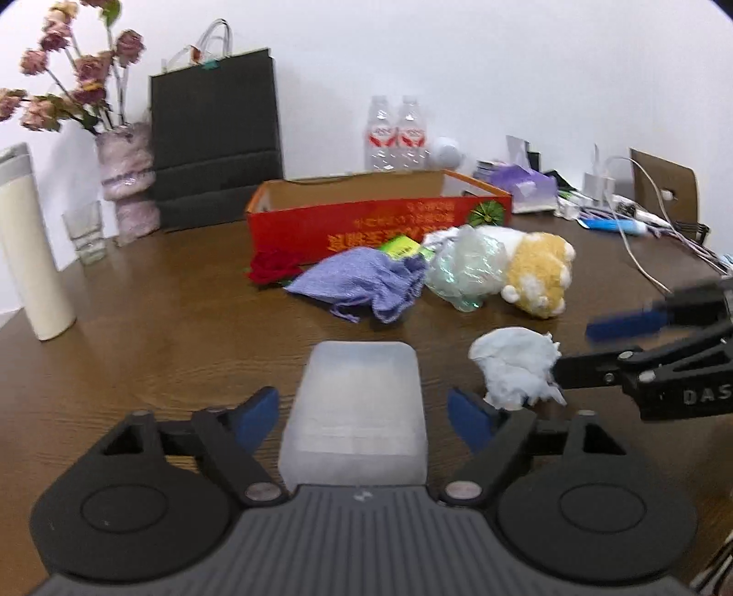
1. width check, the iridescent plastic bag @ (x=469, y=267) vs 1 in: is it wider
Yes
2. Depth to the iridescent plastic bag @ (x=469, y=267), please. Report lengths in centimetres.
I'd estimate 27.3 cm.
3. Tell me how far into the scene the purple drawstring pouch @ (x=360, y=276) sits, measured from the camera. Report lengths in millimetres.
The purple drawstring pouch @ (x=360, y=276) sits about 264 mm away.
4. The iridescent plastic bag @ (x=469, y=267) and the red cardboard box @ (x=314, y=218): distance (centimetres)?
They're about 17.9 cm apart.
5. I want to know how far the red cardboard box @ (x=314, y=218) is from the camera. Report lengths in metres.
The camera is 0.361 m from the red cardboard box @ (x=314, y=218).
